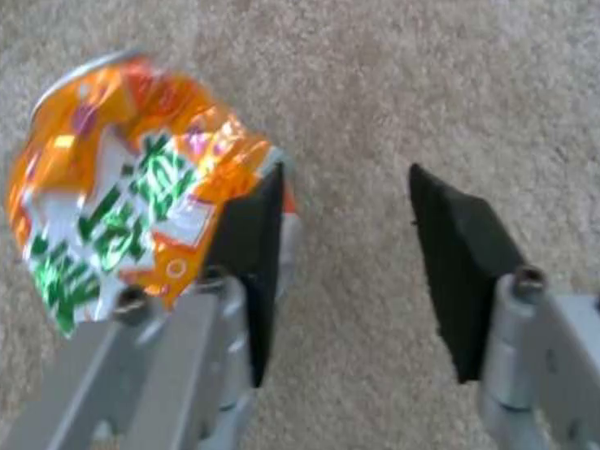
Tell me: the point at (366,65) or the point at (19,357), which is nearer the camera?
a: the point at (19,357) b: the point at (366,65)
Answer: a: the point at (19,357)
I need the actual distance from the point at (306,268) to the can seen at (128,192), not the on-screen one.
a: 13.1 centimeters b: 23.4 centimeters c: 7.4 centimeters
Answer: c: 7.4 centimeters
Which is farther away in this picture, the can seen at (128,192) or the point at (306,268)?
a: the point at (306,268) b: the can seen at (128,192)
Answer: a: the point at (306,268)
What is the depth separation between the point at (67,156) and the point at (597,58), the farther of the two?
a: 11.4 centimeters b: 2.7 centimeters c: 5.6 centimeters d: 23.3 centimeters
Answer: c: 5.6 centimeters
